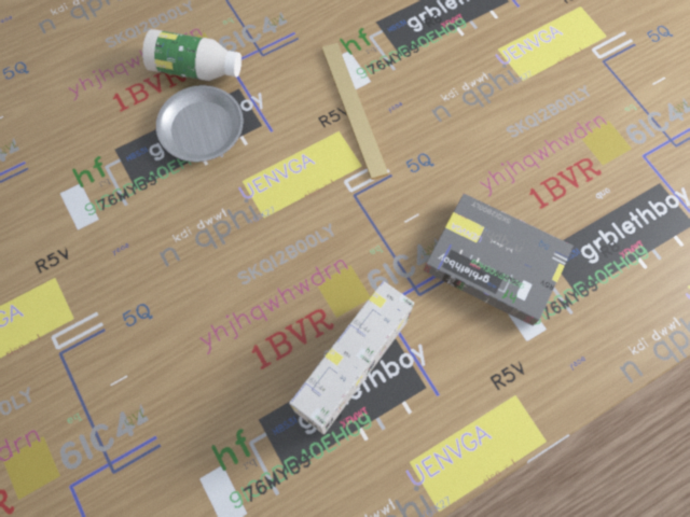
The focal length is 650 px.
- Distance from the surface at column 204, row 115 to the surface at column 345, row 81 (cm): 19
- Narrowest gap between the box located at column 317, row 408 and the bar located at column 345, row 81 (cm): 16
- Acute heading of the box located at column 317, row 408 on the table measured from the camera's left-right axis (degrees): 53
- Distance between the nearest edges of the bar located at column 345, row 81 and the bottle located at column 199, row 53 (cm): 11
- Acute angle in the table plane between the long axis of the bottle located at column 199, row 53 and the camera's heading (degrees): 79
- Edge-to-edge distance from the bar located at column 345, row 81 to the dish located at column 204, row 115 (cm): 13
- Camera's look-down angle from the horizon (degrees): 71
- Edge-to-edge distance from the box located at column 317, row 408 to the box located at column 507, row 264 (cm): 6
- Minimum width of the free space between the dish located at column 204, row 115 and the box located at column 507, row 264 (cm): 28
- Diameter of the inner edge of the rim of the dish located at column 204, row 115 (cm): 10
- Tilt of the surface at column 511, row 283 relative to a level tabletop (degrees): 0
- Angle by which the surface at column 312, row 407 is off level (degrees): 0
